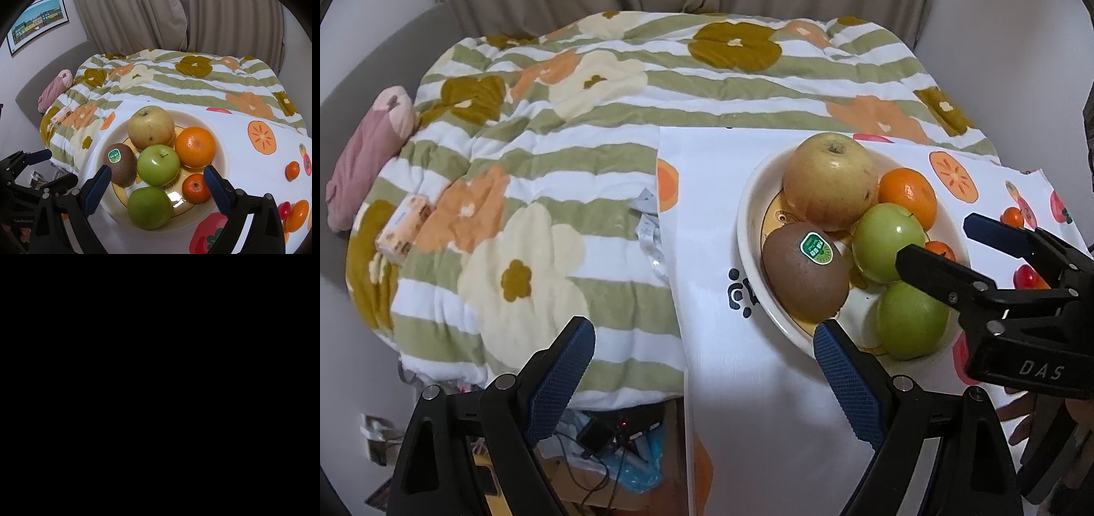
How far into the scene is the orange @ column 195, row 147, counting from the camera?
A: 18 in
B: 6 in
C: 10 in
B: 6 in
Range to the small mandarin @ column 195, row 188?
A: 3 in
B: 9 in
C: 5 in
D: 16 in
C: 5 in
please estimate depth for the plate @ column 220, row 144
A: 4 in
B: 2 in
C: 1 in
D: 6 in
D: 6 in
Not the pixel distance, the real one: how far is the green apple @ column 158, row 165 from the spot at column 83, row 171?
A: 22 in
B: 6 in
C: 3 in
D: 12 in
B: 6 in
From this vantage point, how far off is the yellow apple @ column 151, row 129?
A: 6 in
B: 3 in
A: 6 in
